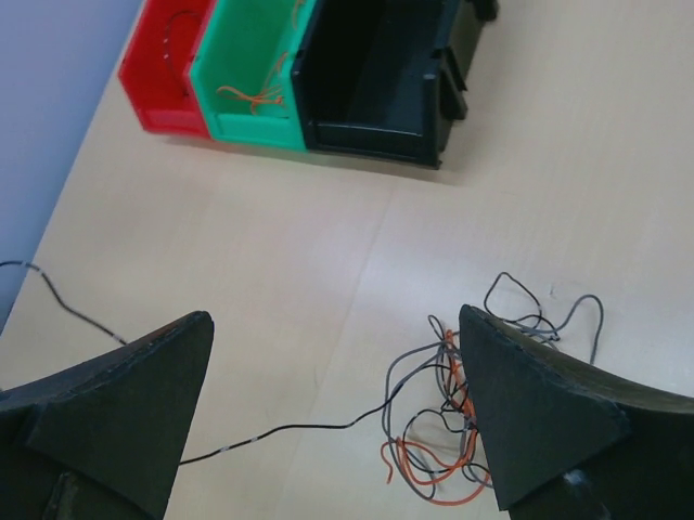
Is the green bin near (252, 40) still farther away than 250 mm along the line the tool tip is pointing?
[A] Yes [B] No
A
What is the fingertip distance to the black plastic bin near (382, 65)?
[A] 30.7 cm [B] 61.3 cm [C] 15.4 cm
A
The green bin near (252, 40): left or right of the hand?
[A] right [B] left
B
